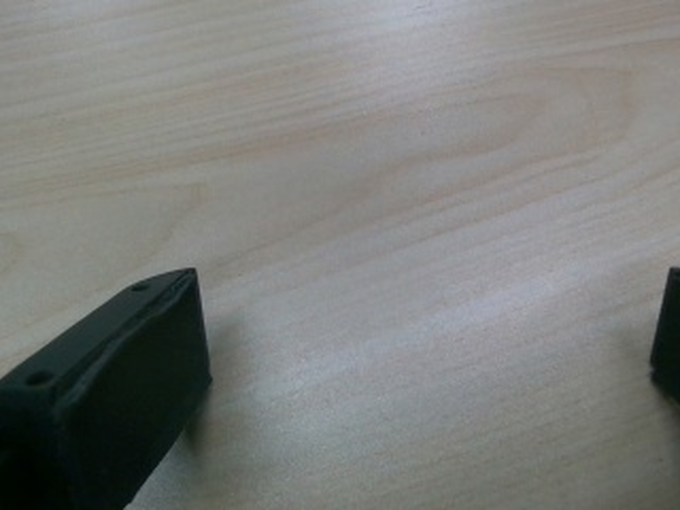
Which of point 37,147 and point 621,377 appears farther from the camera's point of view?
point 37,147

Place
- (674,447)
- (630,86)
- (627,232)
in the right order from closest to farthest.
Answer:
(674,447) → (627,232) → (630,86)

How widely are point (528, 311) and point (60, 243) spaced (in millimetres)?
112

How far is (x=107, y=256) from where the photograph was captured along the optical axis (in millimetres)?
115

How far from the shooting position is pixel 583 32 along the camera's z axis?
138 mm

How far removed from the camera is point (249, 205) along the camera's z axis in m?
0.12

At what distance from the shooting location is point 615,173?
11.4 centimetres

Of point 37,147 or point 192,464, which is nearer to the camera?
point 192,464

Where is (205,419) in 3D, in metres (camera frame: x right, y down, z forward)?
(-0.027, 0.033, 0.095)

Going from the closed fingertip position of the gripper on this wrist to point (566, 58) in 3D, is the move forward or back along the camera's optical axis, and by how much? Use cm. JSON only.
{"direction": "forward", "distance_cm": 2.3}

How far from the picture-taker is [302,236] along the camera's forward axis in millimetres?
113

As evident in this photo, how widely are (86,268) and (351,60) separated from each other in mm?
93

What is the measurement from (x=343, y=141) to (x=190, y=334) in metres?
0.07

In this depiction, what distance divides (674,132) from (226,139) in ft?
0.41

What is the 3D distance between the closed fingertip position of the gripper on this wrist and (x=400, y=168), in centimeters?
3.1

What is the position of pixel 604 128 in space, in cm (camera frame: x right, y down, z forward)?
(7.3, -3.5, 12.0)

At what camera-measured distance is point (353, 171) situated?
0.396 feet

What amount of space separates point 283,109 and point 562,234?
3.25 inches

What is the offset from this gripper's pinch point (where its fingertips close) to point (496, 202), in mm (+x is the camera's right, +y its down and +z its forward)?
(19, -20, 2)

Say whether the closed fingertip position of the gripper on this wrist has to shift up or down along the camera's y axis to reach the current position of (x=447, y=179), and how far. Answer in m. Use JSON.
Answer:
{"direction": "up", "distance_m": 0.026}

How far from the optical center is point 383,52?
140 mm

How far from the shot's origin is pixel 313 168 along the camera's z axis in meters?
0.12

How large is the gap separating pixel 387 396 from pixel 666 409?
5.7 centimetres

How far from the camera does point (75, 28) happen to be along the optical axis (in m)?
0.15

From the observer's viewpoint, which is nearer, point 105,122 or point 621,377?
point 621,377

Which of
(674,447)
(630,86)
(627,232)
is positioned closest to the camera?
(674,447)

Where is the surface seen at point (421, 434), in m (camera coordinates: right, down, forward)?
(0.016, 0.036, 0.090)
